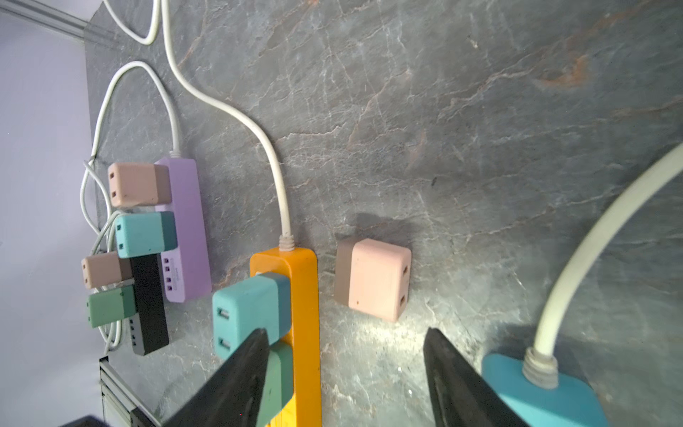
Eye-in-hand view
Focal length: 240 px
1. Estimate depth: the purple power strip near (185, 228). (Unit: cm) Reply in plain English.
Roughly 27.9 cm.
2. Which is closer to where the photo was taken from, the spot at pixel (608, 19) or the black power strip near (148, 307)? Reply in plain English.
The spot at pixel (608, 19) is in front.
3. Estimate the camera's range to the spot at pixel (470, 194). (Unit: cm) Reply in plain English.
Depth: 14.1 cm.
